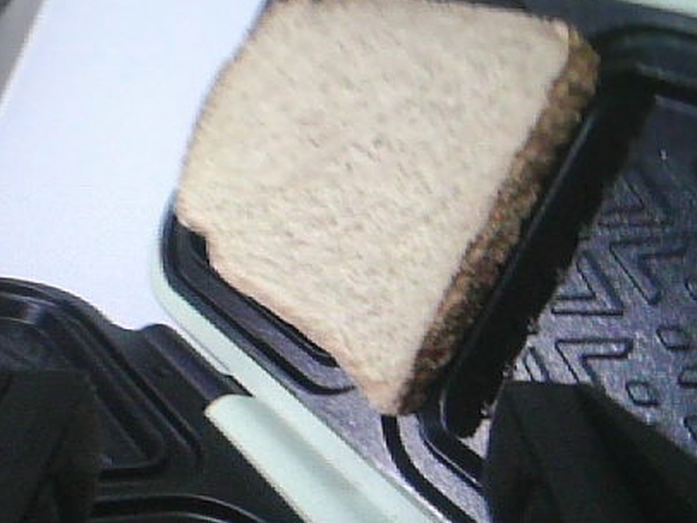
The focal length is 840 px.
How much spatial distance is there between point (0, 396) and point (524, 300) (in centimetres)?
14.8

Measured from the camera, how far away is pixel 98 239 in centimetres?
44.3

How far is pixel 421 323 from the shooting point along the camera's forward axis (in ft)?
0.708

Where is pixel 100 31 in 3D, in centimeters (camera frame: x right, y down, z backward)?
(-15.0, -14.0, -50.0)

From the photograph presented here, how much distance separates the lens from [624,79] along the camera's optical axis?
0.693 feet

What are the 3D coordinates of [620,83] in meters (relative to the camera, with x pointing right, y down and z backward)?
(0.066, -0.044, -0.212)

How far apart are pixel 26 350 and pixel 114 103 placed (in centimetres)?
24.3

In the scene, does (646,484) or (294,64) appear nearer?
(646,484)

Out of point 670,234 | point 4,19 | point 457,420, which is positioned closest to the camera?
point 670,234

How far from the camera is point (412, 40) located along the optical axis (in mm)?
242

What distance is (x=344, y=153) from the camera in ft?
0.821

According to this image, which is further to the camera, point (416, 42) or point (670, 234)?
point (416, 42)

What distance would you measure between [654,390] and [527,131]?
66mm

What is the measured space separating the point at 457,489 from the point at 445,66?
0.366 feet

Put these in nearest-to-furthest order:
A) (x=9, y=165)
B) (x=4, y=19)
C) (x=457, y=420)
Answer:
(x=457, y=420) < (x=9, y=165) < (x=4, y=19)

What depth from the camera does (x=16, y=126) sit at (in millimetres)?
538

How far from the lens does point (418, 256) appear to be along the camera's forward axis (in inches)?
8.74

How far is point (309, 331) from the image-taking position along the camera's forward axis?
24.0 cm

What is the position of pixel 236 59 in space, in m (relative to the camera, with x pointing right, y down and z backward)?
(-0.040, -0.072, -0.293)

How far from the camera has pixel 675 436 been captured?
0.188m

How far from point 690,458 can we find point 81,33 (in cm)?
49.6

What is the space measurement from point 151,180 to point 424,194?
23.5cm
